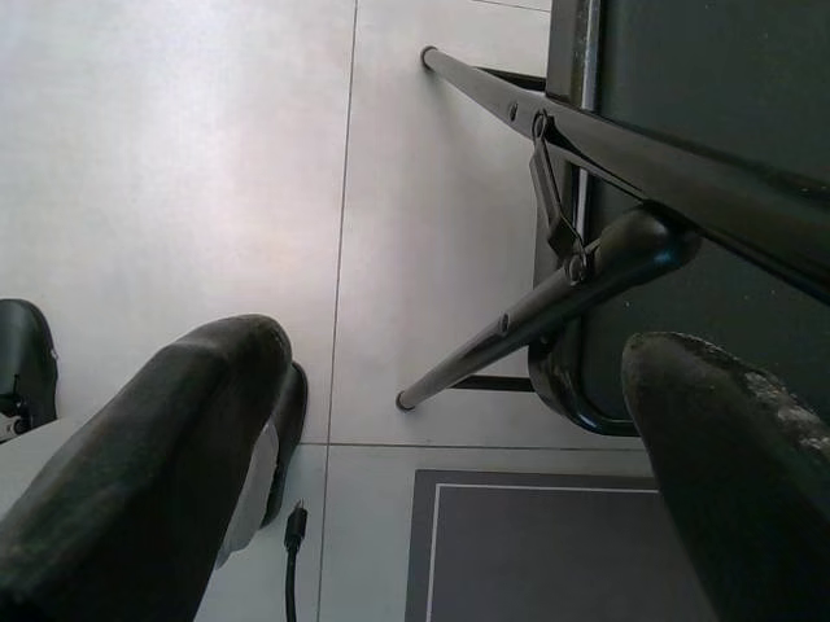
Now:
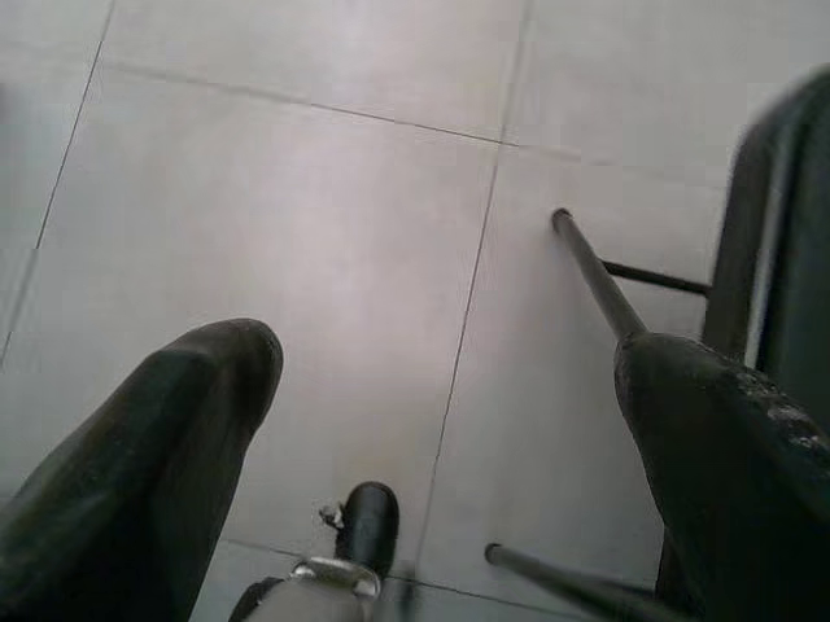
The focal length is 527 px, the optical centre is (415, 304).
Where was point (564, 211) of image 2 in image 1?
[433, 48]
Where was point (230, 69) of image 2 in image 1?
out of view
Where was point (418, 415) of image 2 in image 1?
[309, 278]
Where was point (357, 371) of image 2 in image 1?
[237, 241]
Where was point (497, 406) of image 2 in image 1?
[389, 258]
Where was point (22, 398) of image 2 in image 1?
out of view
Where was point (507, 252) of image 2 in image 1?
[379, 98]
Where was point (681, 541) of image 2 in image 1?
on the gripper
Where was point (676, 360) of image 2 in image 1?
on the gripper
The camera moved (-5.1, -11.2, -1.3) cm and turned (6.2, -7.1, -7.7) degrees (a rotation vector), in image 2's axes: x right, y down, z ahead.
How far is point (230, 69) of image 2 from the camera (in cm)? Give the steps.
In image 1: out of view, so can't triangulate
Depth by eye ≈ 70.3 cm
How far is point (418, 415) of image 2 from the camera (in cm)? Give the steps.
In image 1: (309, 278)
Lens distortion: small
Without the rotation = (309, 278) rotated by (-6.2, 7.1, 7.7) degrees = (376, 326)
Disparity in y = 326 - 415 = -89 px
Pixels from centre = 326 - 304 = 22 px
Depth = (focal length * move down - pixels from centre * move ahead) / disparity = (527 * (-11.2) - 22 * (-1.3)) / (-89) = (-5902.4 - (-28.6)) / (-89) = -5873.8 / (-89) = 66.0 cm
